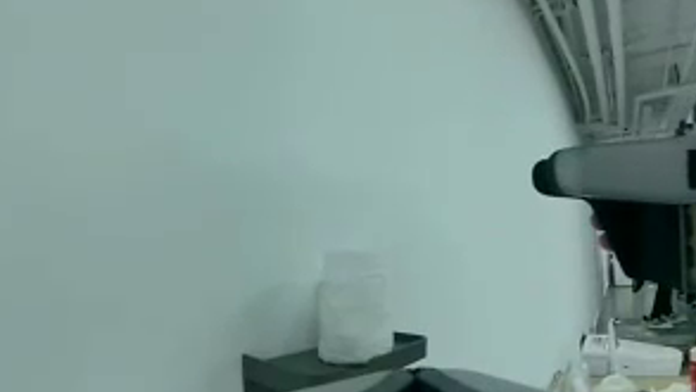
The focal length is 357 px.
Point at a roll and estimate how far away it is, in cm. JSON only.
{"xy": [350, 302], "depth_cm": 31.2}
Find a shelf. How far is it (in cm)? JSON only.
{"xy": [319, 371], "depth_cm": 26.6}
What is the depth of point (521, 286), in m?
1.097
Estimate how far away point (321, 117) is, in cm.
41.8
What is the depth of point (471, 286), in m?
0.749
